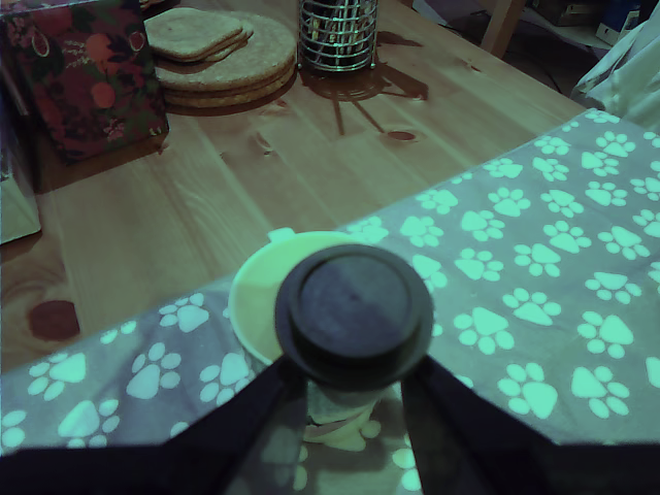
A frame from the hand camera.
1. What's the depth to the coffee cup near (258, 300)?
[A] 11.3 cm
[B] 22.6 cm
B
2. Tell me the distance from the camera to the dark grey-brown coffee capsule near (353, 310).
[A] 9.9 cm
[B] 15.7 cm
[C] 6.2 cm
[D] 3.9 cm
A
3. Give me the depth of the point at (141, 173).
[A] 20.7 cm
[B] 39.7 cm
B
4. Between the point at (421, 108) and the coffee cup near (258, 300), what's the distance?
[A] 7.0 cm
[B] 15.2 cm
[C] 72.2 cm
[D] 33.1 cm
D
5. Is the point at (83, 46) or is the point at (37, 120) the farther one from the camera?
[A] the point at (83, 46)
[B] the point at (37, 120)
B
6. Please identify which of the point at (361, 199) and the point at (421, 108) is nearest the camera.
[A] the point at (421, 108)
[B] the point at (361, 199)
B
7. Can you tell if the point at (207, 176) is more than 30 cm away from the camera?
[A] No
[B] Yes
B
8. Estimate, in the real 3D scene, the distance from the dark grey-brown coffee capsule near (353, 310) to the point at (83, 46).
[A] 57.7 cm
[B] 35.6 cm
B
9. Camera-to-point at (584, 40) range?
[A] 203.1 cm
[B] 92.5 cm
A
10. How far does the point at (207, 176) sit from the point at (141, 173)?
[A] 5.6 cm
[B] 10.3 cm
A
